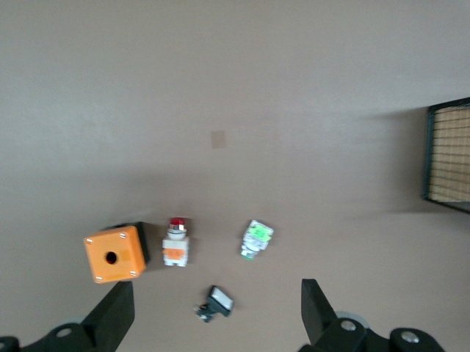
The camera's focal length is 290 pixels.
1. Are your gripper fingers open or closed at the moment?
They are open, with a wide gap between them.
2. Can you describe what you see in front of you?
I see a plain, light greyish surface with a few small objects scattered on it, including an orange-faced block and some white items with coloured details. A dark-rimmed container with a tan inside is partly visible at the right edge. Parts of my black gripper show along the bottom.
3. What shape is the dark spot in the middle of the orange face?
Round
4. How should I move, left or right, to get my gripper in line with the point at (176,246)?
left
